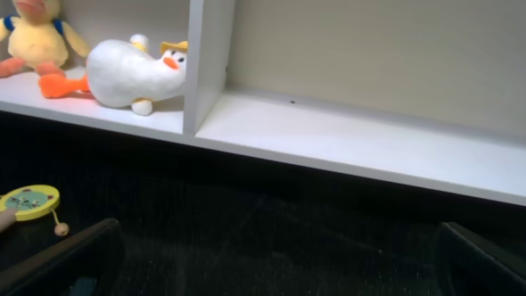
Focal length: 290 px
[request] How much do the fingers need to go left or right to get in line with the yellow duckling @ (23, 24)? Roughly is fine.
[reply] 313 mm left.
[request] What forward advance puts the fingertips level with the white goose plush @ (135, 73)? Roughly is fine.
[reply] 232 mm.
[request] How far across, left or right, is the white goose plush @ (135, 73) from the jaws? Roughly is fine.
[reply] 140 mm left.
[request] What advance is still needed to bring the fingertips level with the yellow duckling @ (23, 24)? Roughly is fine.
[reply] 318 mm.
